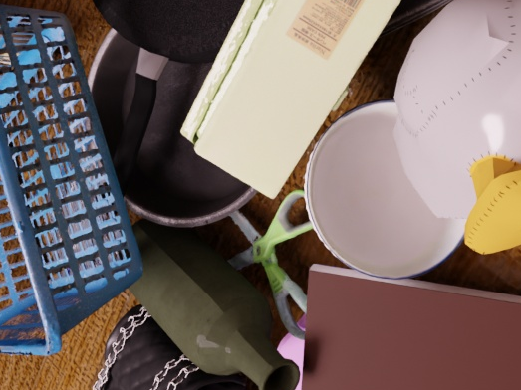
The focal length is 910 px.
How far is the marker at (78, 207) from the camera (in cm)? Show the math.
Opposite edges: (73, 156), (99, 273)
True size parallel to the image plane ≈ 11.2 cm
Size in the image = √((99 − 73)² + (273 − 156)²) = 120 px
Distance = focal length × true size ÷ size in the image = 910 × 11.2 ÷ 120 = 84.9 cm
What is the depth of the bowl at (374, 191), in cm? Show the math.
Opposite edges: (334, 121), (423, 273)
True size parallel to the image plane ≈ 12.1 cm
Size in the image = √((423 − 334)² + (273 − 121)²) = 176 px
Distance = focal length × true size ÷ size in the image = 910 × 12.1 ÷ 176 = 62.6 cm
